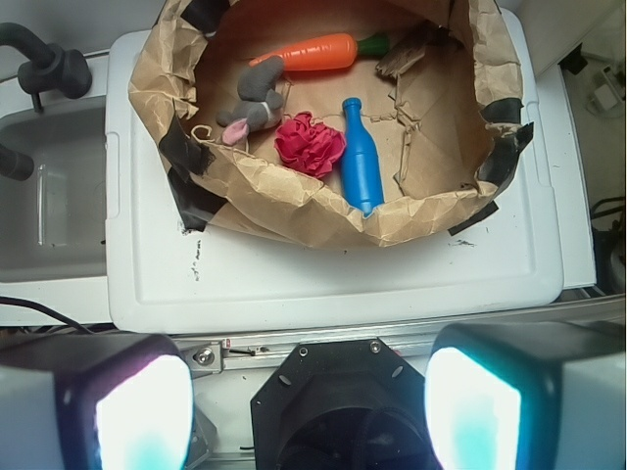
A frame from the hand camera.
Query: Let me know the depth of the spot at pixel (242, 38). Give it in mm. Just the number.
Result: 324
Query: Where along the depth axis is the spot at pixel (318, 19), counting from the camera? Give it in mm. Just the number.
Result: 313
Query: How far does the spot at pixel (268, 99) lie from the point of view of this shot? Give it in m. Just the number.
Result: 0.295
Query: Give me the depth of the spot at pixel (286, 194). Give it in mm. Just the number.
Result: 199
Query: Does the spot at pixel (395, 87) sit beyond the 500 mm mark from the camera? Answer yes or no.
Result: no
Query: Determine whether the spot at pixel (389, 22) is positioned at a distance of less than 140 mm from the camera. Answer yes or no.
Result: no
